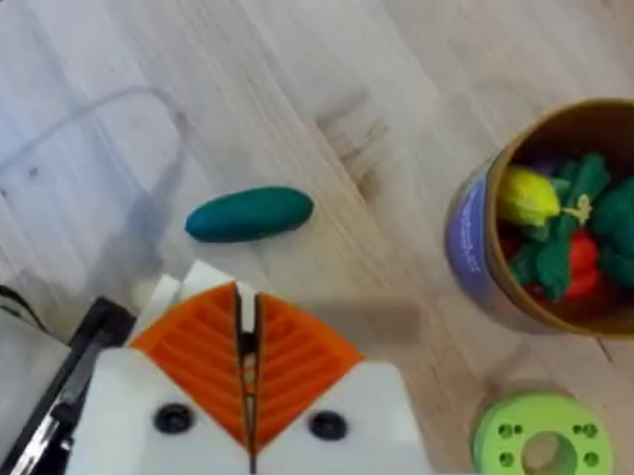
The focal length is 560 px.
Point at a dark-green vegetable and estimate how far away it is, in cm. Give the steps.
Position in the image: (251, 213)
Edge pixels: (187, 230), (311, 200)
Size in the image = sqrt((311 - 187)^2 + (230 - 200)^2) = 128 px
True size: about 8.9 cm
Distance from the camera = focal length * true size / size in the image = 560 * 8.9 / 128 = 38.9 cm
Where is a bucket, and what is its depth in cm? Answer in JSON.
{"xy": [478, 240], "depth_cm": 33.1}
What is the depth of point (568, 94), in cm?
41.7
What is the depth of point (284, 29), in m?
0.422
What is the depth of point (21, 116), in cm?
41.9
